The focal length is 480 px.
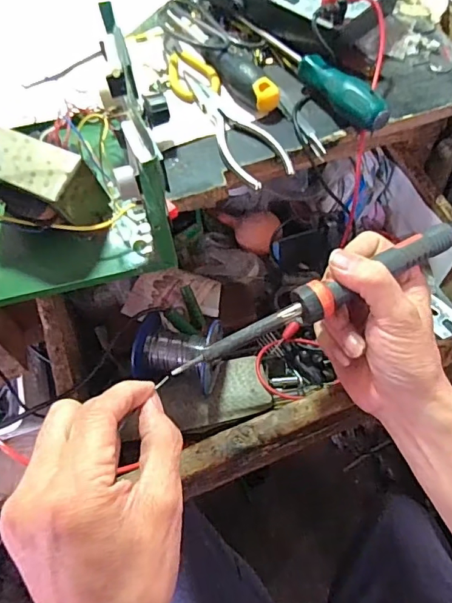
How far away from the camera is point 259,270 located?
0.512 m

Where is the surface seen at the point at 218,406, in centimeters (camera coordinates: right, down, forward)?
(-0.7, 9.1, 42.5)

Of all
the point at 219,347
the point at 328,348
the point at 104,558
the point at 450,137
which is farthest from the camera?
the point at 450,137

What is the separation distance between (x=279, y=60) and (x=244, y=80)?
0.234 ft

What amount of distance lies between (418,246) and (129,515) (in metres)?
0.246

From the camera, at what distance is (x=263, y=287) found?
0.510 m

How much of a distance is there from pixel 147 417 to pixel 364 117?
0.912 feet

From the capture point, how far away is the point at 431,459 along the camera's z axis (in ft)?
1.086

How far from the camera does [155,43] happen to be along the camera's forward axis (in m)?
0.456

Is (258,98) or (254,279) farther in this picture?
(254,279)

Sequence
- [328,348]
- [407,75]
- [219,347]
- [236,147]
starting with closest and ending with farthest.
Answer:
[219,347] < [328,348] < [236,147] < [407,75]

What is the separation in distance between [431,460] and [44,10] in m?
0.526

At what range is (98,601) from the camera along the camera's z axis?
0.217 metres

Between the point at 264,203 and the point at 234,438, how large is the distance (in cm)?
28.5

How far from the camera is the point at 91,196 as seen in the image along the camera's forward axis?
32.4 centimetres

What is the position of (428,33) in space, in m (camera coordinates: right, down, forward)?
(0.196, -0.260, 0.450)

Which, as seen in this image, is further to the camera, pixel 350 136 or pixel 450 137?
pixel 450 137

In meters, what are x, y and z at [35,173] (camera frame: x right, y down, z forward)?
(-0.120, -0.081, 0.294)

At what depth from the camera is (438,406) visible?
32.3 cm

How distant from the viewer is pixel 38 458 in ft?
0.764

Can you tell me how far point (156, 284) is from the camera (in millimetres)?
471

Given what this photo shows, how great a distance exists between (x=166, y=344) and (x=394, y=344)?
19.1cm

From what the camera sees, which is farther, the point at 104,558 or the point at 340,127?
the point at 340,127
